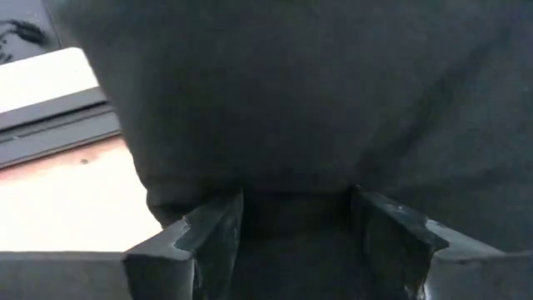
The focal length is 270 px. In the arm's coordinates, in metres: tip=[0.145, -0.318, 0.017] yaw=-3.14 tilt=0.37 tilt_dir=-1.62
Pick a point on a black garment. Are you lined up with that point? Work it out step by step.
Black garment: pixel (334, 99)
Going straight down, the gripper lands at: (295, 197)
Error right in the picture: about 0.011 m
Error up in the picture: about 0.037 m
Picture right, in the arm's axes = (cos(yaw), sin(yaw)) = (cos(-3.14), sin(-3.14)) = (-1.000, -0.002)
Picture up, in the arm's axes = (-sin(yaw), cos(yaw)) = (0.002, -1.000)
Move = error right * picture right + error up * picture up = 0.011 * (-1.000, -0.002) + 0.037 * (0.002, -1.000) = (-0.011, -0.037) m
Target = tip + move = (0.145, -0.318) + (-0.011, -0.037) = (0.134, -0.355) m
Distance to move = sqrt((-0.011)^2 + (-0.037)^2) = 0.039 m
Lined up (within 0.02 m)? 0.039 >= 0.02, so no
